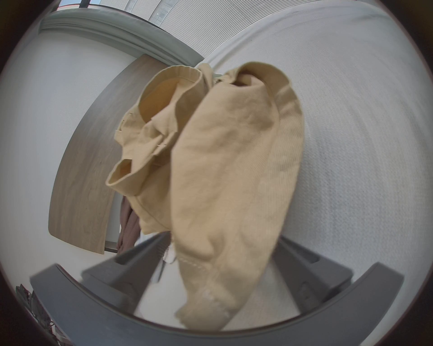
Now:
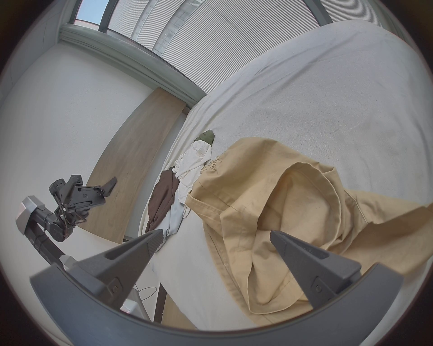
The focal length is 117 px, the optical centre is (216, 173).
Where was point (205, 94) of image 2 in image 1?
[202, 58]
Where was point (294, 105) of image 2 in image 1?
out of view
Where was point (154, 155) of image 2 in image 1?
hidden
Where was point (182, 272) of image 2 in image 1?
out of view
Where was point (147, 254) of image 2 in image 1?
on the gripper
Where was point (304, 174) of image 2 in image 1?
moved
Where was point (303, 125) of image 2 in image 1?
out of view
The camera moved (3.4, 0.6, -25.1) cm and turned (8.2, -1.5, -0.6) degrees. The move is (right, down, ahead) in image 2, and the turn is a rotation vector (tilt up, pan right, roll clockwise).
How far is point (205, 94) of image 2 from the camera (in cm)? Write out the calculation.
Match in image 1: (202, 58)
Lens distortion: too large to triangulate
Estimated depth ≈ 110.5 cm
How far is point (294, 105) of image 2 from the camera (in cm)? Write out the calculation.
Match in image 1: out of view, so can't triangulate
Estimated depth ≈ 23.0 cm
